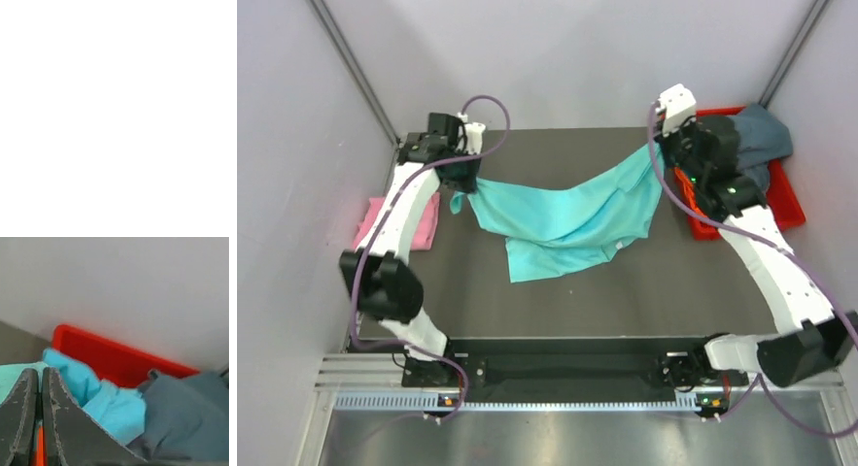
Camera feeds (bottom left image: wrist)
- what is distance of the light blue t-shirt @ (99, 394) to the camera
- The light blue t-shirt @ (99, 394) sits 21.1 inches from the camera.
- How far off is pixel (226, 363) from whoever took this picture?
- From the lens, pixel (226, 363) is about 29.6 inches away.
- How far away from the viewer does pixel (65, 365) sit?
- Measured from the camera, pixel (65, 365) is 20.8 inches away.
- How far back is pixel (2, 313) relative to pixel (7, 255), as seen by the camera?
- Taking pixel (7, 255) as the reference, pixel (2, 313) is farther away by 3.8 inches.
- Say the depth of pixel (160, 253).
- The estimated depth of pixel (160, 253) from the camera is 23.3 inches.
